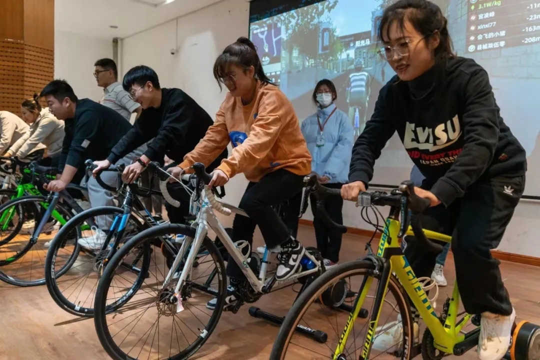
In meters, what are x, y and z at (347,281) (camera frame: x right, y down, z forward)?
(0.32, 0.42, 1.66)

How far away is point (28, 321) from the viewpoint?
2195 millimetres

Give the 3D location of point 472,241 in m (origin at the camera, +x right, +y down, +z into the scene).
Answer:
(0.68, 0.21, 1.37)

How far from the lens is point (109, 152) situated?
314cm

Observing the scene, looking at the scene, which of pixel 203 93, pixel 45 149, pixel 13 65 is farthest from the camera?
pixel 203 93

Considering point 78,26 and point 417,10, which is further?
point 78,26

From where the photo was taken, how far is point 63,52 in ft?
26.8

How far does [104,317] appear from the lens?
1.62 metres

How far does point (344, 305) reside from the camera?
92.2 inches

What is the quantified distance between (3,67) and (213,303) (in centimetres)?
463

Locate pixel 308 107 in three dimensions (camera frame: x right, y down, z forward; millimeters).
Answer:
(503, -957, 5352)

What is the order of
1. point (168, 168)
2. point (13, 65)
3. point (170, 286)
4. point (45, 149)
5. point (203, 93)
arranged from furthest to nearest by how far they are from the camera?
point (203, 93) → point (13, 65) → point (45, 149) → point (168, 168) → point (170, 286)

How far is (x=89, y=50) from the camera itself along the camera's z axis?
845cm

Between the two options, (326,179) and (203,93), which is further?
(203,93)

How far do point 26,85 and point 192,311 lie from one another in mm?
4348

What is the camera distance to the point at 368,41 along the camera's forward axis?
4.60 metres

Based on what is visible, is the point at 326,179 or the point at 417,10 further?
the point at 326,179

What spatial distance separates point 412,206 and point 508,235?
3.21m

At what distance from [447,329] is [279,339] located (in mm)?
743

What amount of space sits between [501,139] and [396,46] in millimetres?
521

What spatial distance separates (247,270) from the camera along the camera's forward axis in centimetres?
191

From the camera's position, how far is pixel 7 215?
119 inches

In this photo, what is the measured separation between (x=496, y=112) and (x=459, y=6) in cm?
315
